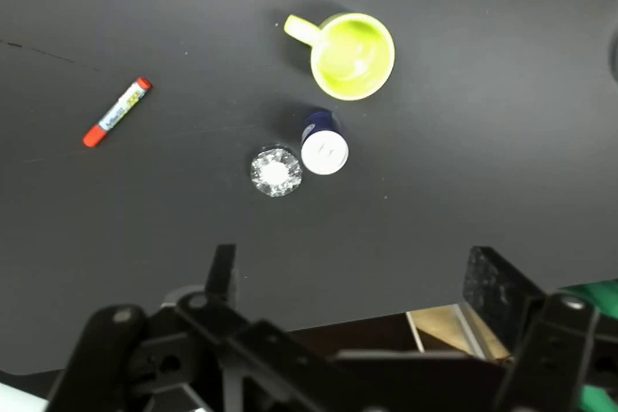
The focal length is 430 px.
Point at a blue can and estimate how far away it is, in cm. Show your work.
Location: (325, 151)
Opposite edges: (302, 142), (346, 142)
Span in the image = 346 − 302 = 44 px
Physical span ≈ 5.0 cm
Depth = focal length × physical span ÷ span in the image = 430 × 5.0 ÷ 44 = 48.9 cm
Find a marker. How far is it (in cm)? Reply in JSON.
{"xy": [140, 87], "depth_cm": 55.1}
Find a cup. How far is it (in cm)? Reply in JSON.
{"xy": [351, 42], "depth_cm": 50.8}
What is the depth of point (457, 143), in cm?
57.6
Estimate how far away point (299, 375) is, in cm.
8.1
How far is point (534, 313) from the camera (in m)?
0.122
